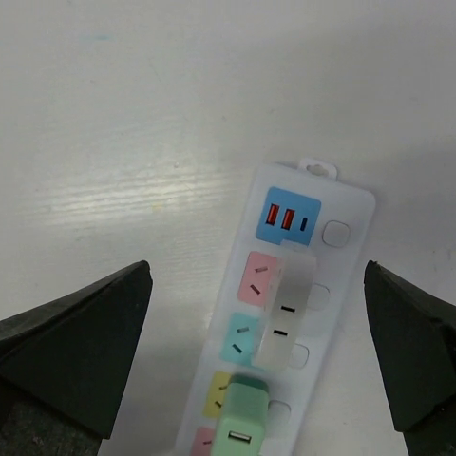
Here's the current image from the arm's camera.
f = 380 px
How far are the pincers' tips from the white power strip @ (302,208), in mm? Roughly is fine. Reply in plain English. The white power strip @ (302,208) is located 92 millimeters from the end effector's fingertips.
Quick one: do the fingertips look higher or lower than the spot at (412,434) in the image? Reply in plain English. In the image, the fingertips appear higher than the spot at (412,434).
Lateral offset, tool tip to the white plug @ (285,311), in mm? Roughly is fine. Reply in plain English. The left/right gap between the gripper fingers and the white plug @ (285,311) measures 13 millimeters to the right.
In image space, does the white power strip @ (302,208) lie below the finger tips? No.
